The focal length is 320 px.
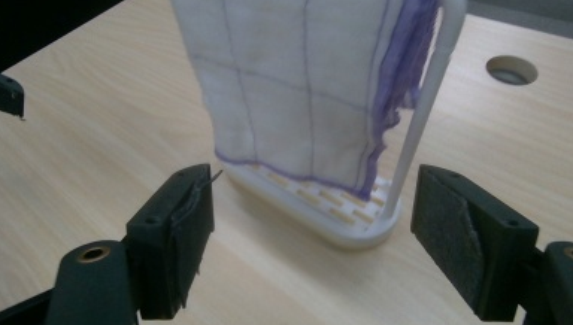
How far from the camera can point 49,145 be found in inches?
13.67

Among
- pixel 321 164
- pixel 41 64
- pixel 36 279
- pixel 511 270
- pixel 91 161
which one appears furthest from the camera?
pixel 41 64

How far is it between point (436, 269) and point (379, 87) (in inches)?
6.15

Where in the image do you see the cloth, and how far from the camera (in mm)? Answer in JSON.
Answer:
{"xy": [296, 79], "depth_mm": 172}

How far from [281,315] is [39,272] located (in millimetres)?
205

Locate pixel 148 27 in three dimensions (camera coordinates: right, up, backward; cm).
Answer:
(-20.0, 19.6, -46.4)

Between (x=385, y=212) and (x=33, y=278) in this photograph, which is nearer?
(x=385, y=212)

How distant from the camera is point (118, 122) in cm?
35.9

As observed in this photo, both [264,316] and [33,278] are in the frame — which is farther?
[33,278]

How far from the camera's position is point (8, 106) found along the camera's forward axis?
208mm

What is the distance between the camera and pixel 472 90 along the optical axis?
1.094 ft

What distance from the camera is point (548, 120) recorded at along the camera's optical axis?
11.88 inches

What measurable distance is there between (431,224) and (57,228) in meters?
0.317

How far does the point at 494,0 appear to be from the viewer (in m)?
1.499

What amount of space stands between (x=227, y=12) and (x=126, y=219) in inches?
8.25

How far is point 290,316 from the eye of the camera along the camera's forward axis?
0.747 feet

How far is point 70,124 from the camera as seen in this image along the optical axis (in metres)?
0.363

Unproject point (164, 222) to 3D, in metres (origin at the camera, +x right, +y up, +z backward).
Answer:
(-0.026, -0.013, -0.068)
